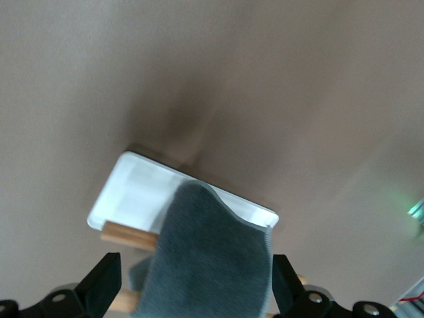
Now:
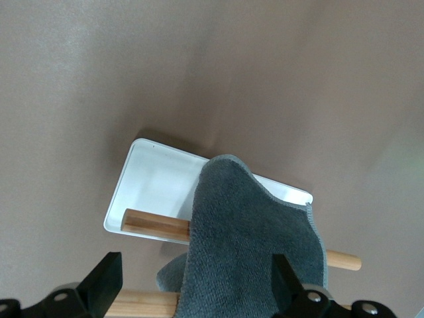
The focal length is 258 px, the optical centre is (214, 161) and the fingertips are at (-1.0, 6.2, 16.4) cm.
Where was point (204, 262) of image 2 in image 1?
[164, 272]
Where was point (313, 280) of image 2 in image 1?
[257, 294]
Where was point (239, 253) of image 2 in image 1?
[195, 266]
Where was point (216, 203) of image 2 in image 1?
[181, 223]
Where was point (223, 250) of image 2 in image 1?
[182, 263]
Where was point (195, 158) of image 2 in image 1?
[175, 173]
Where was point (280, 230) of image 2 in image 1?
[235, 249]
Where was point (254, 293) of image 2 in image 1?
[203, 301]
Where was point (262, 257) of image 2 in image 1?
[215, 271]
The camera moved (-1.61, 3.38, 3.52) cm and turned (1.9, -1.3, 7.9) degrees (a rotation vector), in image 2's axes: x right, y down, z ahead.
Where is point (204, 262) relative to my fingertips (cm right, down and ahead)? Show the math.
Same point in image 1: (164, 272)
Lens distortion: small
Corrected for the turn = (164, 272) rotated by (-1.9, 1.3, -7.9) degrees = (186, 287)
Shift in y = 287 - 262 = 25 px
Pixels from centre = 287 - 161 = 126 px
Depth = (focal length * move down - pixels from centre * move ahead) / shift = (258 * 3.38 - 126 * 3.52) / 25 = (872.04 - 443.52) / 25 = 428.52 / 25 = 17.1 cm
Right of the camera = (x - centre x) * depth / focal length = (204 - 214) * 17.1 / 258 = -0.7 cm
Down from the camera = (y - centre y) * depth / focal length = (262 - 161) * 17.1 / 258 = 6.7 cm
From the fingertips = (right, down, depth) - fingertips = (-0.7, 6.7, 17.1) - (-1.0, 6.2, 16.4) = (0.3, 0.5, 0.7) cm
Is that point where the fingertips would close? maybe
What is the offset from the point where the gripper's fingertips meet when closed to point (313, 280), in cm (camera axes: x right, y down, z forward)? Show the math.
Same point in image 1: (257, 294)
Lens distortion: small
Corrected for the turn = (257, 294) rotated by (-1.9, 1.3, -7.9) degrees = (283, 298)
Shift in x = 283 - 313 = -30 px
Pixels from centre = 283 - 214 = 69 px
Depth = (focal length * move right - pixels from centre * move ahead) / shift = (258 * (-1.61) - 69 * 3.52) / (-30) = (-415.38 - 242.88) / (-30) = -658.26 / (-30) = 21.9 cm
Right of the camera ≈ 8.6 cm
Down from the camera ≈ 10.2 cm
From the fingertips = (right, down, depth) - fingertips = (8.6, 10.2, 21.9) - (-1.0, 6.2, 16.4) = (9.6, 4.0, 5.5) cm
Is that point where the fingertips would close? no
